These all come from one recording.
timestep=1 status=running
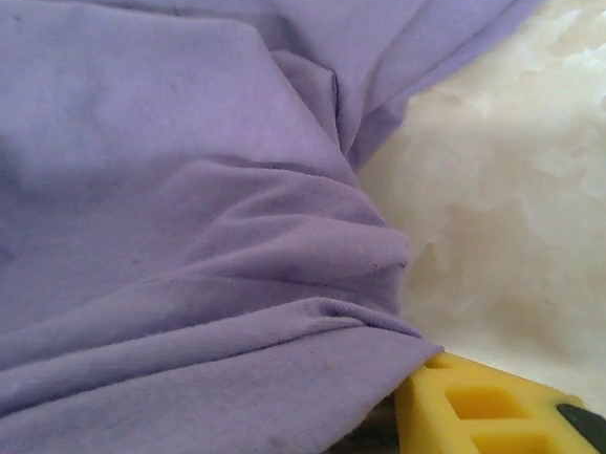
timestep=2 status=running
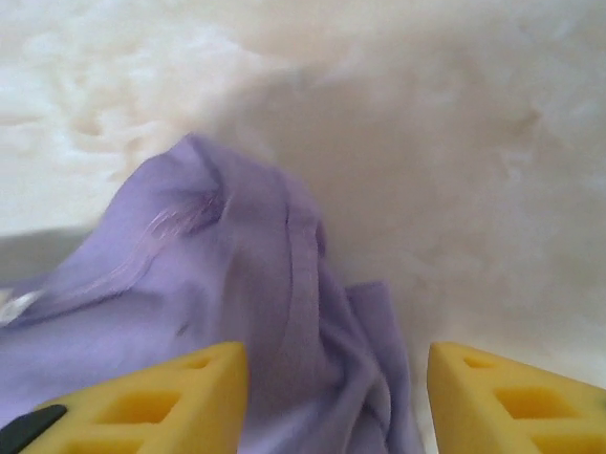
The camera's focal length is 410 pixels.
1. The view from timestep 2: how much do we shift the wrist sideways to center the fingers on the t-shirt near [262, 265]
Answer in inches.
0.8 inches to the left.
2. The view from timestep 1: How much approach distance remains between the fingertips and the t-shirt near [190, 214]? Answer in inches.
Roughly 1.8 inches.
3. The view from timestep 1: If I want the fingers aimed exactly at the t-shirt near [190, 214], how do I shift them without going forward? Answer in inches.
1.8 inches to the left, then 0.6 inches up.
